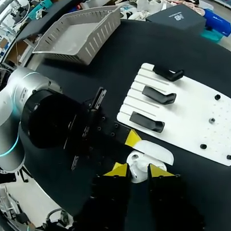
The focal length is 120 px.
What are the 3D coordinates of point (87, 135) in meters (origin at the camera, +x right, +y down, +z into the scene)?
(-0.040, 0.027, 0.164)

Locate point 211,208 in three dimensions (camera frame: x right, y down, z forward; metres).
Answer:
(0.222, 0.237, 0.156)

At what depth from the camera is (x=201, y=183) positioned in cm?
18.6

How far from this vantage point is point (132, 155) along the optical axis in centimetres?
13.4

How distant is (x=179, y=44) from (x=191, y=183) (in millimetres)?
373

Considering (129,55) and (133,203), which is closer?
(133,203)

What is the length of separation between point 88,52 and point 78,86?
0.106 meters

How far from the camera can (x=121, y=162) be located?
0.144 metres

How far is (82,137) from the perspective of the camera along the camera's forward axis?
0.541 ft

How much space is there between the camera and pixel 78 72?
13.90 inches

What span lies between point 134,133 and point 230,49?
5.809ft

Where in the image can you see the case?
(138,164)

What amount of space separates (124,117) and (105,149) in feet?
0.411

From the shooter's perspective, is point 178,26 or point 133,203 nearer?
point 133,203

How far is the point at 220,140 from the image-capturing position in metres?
0.184

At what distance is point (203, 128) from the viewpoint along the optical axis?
0.204 metres

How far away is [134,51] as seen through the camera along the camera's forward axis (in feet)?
1.002

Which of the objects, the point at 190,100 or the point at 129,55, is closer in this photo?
the point at 190,100
